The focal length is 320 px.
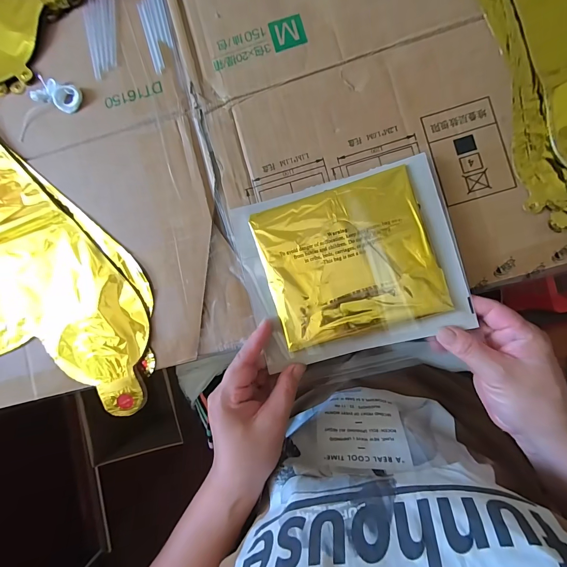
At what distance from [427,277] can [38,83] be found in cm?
46.4

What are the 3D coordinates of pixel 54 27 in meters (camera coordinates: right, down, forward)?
(-0.256, -0.286, 0.356)

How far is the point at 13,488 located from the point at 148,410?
0.479m

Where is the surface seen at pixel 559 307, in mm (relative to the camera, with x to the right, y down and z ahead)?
(456, 39, 526)

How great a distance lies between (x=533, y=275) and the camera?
295 millimetres

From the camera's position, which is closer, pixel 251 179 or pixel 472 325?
pixel 472 325

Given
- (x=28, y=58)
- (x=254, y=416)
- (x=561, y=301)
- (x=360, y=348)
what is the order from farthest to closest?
(x=561, y=301) → (x=28, y=58) → (x=360, y=348) → (x=254, y=416)

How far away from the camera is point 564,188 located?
0.294m

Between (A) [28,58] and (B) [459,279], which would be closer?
(B) [459,279]

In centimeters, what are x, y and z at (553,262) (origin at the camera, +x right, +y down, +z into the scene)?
(24.8, -1.9, 29.3)

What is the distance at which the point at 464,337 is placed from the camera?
0.268 metres

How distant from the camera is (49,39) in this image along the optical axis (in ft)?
1.170

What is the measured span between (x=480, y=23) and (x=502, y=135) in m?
0.111

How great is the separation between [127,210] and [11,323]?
0.567 ft

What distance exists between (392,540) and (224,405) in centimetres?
14.4

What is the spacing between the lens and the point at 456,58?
304 millimetres

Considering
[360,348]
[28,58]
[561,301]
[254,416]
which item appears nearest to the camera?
[254,416]

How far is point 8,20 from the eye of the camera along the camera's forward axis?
35.6 centimetres

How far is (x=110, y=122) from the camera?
1.118ft

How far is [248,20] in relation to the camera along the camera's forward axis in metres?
0.331

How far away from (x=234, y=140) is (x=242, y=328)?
191mm

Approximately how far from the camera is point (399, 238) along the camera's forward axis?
0.288 m

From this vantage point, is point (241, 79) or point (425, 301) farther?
point (241, 79)
